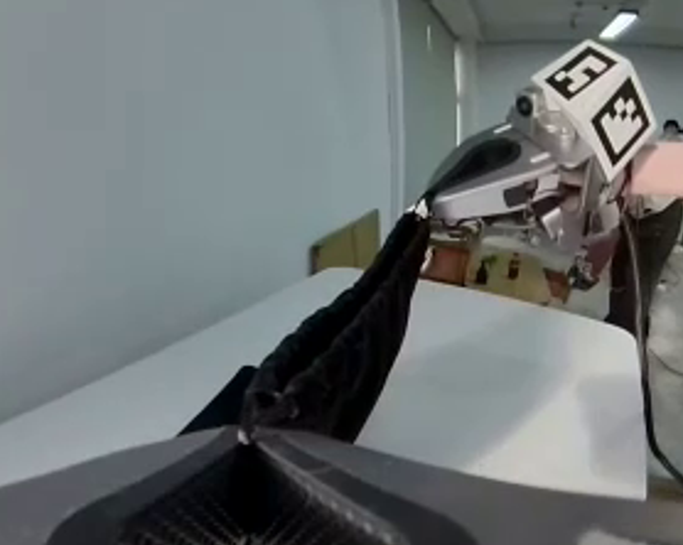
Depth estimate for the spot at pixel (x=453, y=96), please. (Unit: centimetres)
417.5
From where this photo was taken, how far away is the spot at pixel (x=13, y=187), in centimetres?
35.9
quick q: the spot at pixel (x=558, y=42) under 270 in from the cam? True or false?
true
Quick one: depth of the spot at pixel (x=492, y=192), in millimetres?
294
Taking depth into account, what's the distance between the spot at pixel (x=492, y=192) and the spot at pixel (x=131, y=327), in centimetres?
59.2
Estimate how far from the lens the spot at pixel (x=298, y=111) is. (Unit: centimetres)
98.5
